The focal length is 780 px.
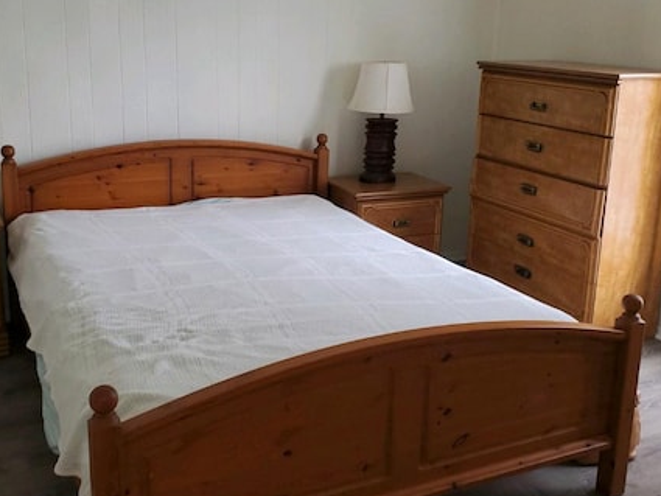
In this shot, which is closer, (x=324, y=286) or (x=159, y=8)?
(x=324, y=286)

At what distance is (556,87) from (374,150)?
3.23 feet

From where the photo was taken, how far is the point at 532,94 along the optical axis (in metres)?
3.55

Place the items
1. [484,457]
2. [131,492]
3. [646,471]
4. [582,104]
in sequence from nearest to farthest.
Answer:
[131,492], [484,457], [646,471], [582,104]

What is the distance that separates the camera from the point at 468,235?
13.3 feet

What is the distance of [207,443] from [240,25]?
2.49m

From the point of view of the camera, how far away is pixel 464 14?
169 inches

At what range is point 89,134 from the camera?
139 inches

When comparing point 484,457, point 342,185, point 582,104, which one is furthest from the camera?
point 342,185

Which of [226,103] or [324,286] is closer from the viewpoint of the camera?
[324,286]

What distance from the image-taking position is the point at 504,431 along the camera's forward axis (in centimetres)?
223

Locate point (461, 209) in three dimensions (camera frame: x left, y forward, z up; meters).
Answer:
(-0.76, 4.59, 0.23)

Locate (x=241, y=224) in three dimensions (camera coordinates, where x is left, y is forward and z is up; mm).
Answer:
(378, 3314, 100)

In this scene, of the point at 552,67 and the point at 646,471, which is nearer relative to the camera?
the point at 646,471

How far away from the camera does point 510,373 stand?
7.14ft

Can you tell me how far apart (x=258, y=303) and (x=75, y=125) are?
1629 millimetres

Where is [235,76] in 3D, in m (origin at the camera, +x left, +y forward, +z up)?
(0.47, 3.79, 0.84)

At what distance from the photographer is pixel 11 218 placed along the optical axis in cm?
337

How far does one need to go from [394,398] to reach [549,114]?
193cm

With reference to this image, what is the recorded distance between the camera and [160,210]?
3.48 meters

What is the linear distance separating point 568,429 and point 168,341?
1192 mm

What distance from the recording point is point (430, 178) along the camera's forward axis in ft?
14.6

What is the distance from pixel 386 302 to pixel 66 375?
0.96 metres
